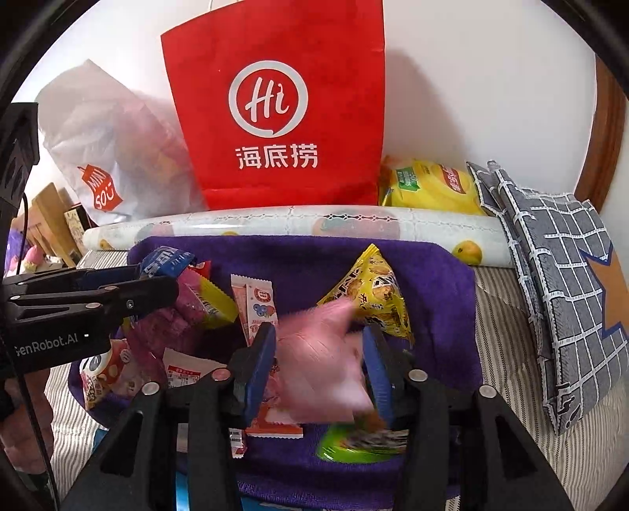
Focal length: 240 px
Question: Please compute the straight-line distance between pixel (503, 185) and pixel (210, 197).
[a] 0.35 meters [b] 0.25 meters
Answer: a

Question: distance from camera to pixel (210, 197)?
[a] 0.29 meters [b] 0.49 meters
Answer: a

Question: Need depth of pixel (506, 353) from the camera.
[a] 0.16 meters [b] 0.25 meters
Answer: a

